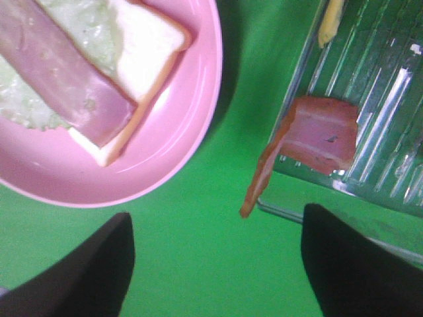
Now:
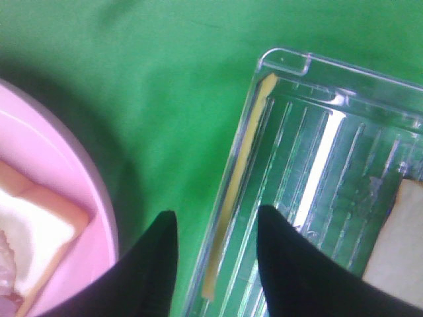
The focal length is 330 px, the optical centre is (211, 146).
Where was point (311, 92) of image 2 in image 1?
out of view
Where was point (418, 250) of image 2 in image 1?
out of view
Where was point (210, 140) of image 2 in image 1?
out of view
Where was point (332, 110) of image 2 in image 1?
out of view
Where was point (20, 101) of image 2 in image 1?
out of view
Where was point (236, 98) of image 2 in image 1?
out of view
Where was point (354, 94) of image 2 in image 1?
out of view
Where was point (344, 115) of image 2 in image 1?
out of view
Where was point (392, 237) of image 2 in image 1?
out of view
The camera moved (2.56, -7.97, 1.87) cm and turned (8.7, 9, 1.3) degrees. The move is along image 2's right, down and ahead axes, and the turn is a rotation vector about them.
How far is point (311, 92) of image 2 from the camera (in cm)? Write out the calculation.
In image 1: out of view, so can't triangulate
Depth by eye: about 19.3 cm
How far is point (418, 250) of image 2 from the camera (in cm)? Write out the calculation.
In image 1: out of view, so can't triangulate
Depth by eye: about 17.4 cm
